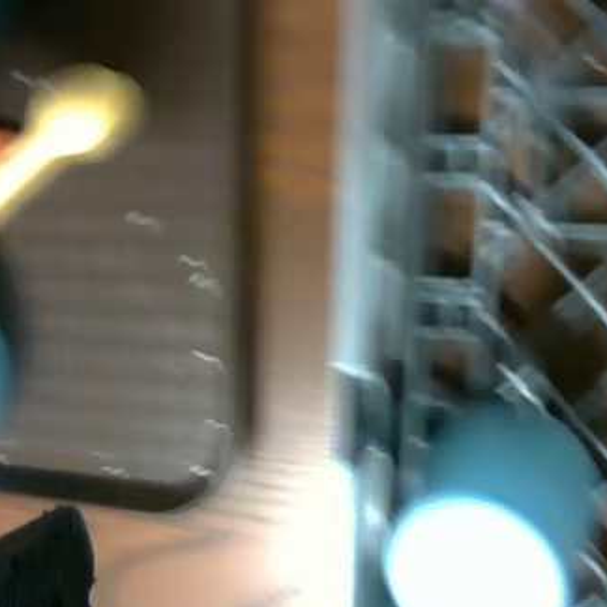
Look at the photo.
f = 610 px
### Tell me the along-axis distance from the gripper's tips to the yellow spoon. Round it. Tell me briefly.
10 inches along the approach axis.

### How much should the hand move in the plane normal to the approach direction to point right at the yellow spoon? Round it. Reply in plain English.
Needs 6 inches left and 2 inches up to point at the yellow spoon.

